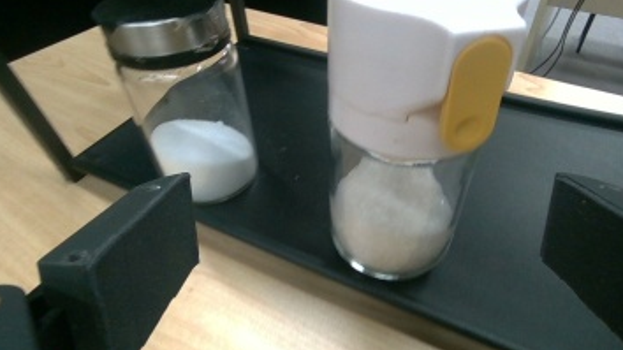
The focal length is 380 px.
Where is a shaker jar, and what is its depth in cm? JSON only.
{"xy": [162, 23], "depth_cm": 15.4}
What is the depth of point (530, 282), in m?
0.18
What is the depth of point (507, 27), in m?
0.09
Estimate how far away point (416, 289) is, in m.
0.18
